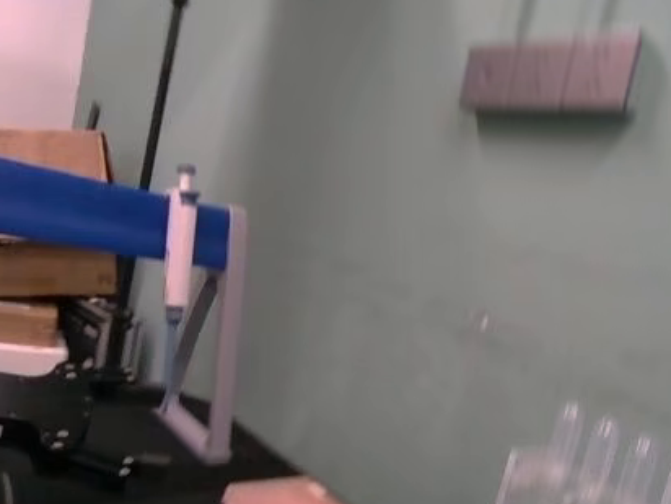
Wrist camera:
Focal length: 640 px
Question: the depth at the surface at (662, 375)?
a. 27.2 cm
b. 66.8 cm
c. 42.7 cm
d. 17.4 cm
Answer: b

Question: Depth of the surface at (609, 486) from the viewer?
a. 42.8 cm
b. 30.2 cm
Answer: b

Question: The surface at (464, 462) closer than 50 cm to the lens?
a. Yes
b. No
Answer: b

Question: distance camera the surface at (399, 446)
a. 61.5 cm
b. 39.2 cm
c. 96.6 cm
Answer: c

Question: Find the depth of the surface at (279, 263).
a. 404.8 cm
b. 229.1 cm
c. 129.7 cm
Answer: c

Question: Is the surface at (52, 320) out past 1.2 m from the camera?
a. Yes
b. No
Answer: a

